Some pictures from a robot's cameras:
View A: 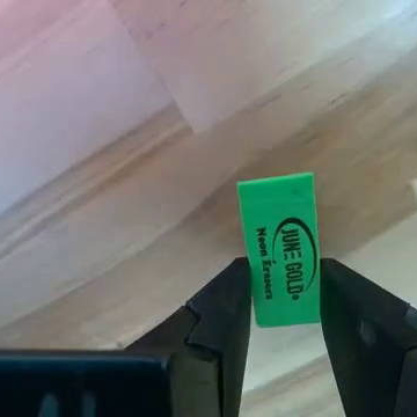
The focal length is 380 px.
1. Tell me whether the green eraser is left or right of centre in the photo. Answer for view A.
Right
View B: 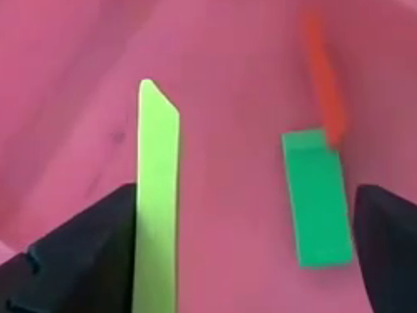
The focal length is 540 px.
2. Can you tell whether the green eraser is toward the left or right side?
Right
